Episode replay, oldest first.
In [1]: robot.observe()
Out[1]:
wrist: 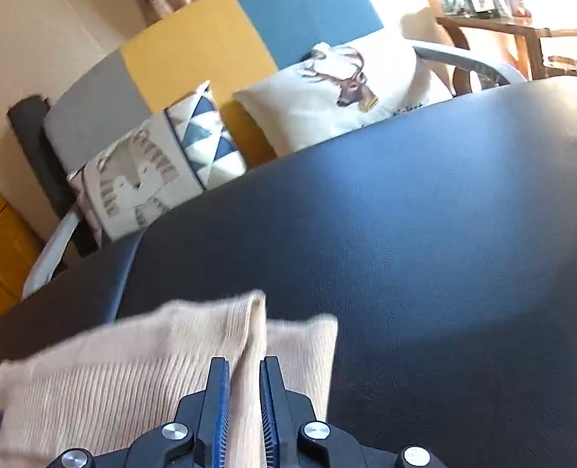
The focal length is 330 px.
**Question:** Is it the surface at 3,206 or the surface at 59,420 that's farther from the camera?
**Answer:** The surface at 3,206

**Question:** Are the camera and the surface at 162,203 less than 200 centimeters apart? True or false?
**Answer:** True

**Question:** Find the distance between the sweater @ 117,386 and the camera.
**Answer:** Roughly 17.1 centimeters

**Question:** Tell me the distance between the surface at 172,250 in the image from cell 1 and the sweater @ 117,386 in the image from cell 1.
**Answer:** Roughly 22.6 centimeters

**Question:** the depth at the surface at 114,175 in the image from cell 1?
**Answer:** Roughly 81.3 centimeters

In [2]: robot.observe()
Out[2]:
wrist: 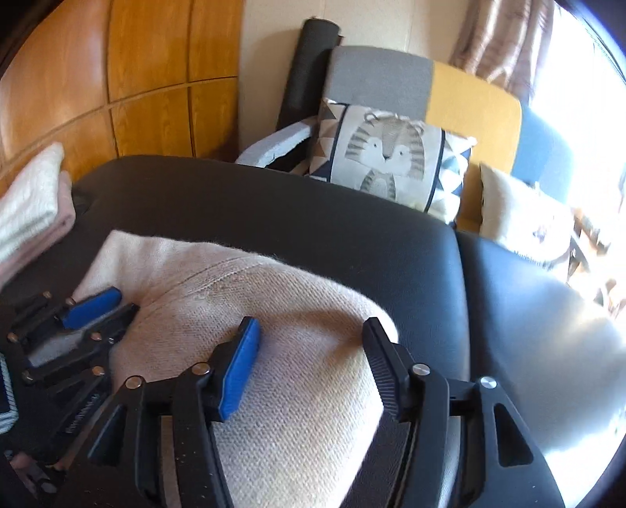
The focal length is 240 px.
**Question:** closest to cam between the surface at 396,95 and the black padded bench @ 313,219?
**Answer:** The black padded bench @ 313,219

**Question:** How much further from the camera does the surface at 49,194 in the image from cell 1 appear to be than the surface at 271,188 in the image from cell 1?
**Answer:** Roughly 57.5 centimeters

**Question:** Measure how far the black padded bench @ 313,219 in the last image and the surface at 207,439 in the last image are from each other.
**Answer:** Roughly 28.1 centimeters

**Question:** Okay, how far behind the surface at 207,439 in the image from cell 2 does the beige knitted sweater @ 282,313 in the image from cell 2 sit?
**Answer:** Roughly 7.8 centimeters

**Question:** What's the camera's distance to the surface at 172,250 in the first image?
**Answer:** Roughly 38.1 centimeters

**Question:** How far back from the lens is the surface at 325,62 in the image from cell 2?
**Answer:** Roughly 70.7 centimeters

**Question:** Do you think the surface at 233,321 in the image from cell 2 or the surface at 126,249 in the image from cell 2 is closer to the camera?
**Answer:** The surface at 233,321 in the image from cell 2

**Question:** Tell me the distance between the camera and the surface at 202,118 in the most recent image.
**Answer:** Roughly 89.3 centimeters

